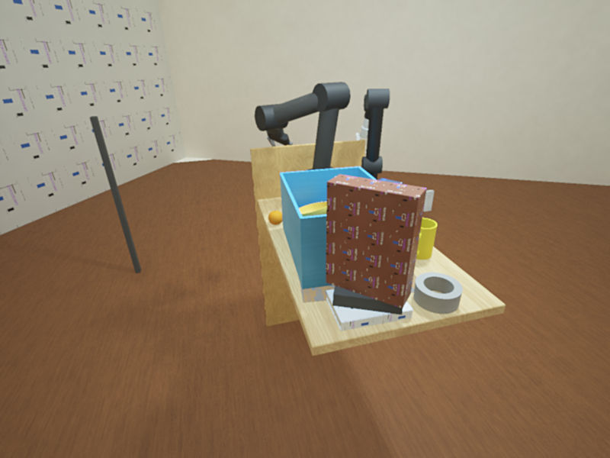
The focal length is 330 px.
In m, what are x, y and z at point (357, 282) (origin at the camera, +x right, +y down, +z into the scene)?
(0.127, 0.127, 0.801)

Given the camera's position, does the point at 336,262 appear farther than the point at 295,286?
No

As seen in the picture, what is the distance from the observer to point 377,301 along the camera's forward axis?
2.610 ft

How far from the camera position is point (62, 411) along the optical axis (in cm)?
145.8

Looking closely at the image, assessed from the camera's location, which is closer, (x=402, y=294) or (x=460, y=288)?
(x=402, y=294)

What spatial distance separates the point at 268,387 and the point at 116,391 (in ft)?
2.302

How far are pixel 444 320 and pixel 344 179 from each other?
436 mm

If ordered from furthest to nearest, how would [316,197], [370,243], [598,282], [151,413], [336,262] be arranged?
[598,282], [151,413], [316,197], [336,262], [370,243]

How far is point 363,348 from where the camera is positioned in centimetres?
174.5

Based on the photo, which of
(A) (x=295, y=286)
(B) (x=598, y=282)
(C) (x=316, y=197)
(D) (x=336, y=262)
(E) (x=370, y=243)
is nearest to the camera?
(E) (x=370, y=243)

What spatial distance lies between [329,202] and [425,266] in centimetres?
45.7

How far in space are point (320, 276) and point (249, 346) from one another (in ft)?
3.374

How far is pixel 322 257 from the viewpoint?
905 mm

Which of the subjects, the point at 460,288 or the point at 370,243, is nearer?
the point at 370,243

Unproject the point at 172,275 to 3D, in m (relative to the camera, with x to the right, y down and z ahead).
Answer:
(-0.945, 0.335, 2.380)

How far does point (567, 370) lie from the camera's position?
159.6 cm

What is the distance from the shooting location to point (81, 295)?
7.224ft

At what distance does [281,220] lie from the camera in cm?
129.8

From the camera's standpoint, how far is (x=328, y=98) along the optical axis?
1225 mm

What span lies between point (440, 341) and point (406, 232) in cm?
134.6

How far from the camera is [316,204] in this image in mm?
1223

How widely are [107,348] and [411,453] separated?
1561mm

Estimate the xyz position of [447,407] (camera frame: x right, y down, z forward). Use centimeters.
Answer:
(61.8, 77.0, 144.1)
